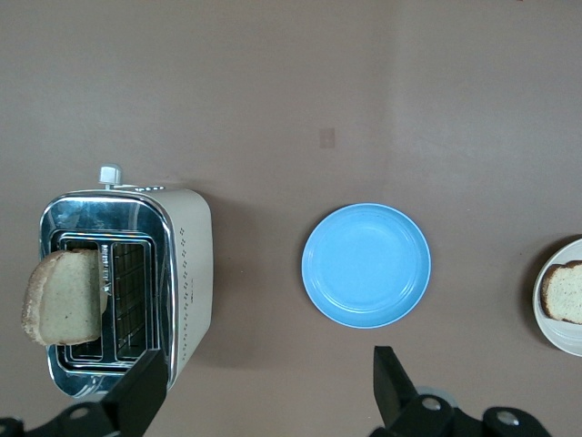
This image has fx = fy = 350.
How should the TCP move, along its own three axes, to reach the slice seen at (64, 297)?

22.8cm to the left, 3.3cm down, 19.6cm forward

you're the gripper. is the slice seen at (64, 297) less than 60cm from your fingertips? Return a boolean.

true

